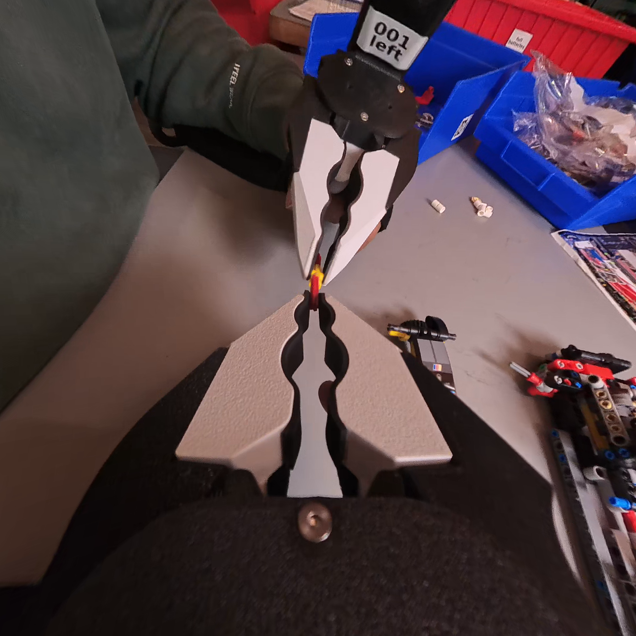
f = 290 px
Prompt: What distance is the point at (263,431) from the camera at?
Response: It's about 0.068m away.

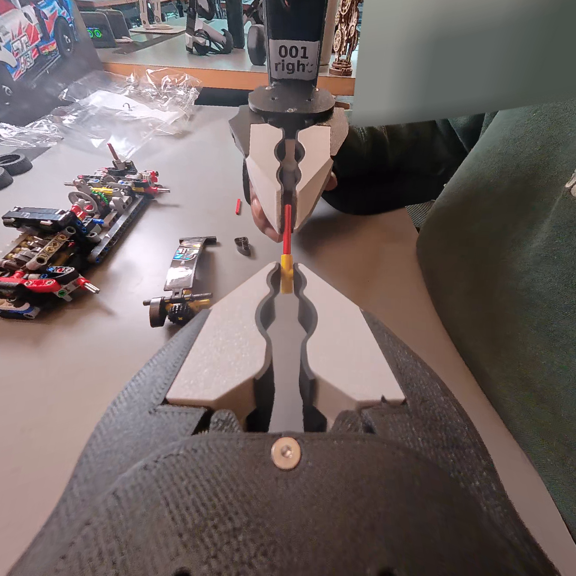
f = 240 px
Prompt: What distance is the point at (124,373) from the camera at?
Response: It's about 0.184m away.

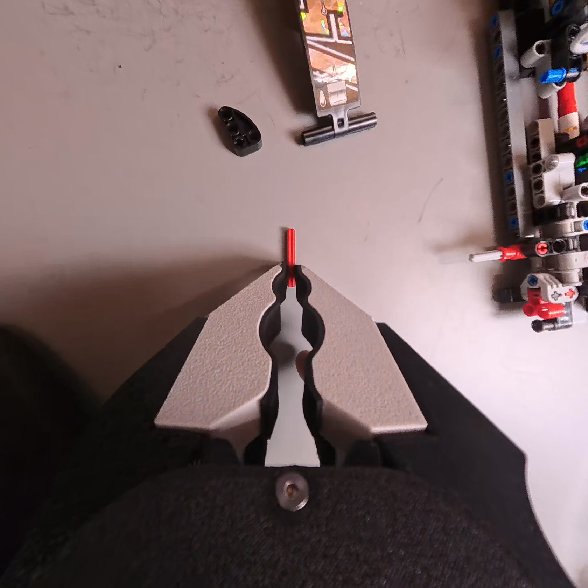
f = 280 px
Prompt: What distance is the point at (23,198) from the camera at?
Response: It's about 0.146m away.

